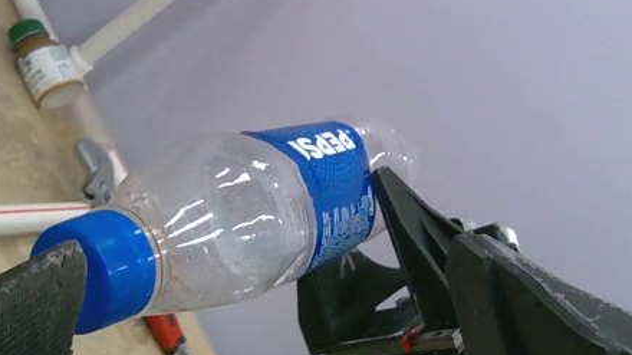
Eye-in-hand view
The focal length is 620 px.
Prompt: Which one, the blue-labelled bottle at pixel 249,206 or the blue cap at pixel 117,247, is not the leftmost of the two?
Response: the blue-labelled bottle

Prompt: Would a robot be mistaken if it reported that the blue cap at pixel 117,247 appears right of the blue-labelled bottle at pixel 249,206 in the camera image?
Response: yes

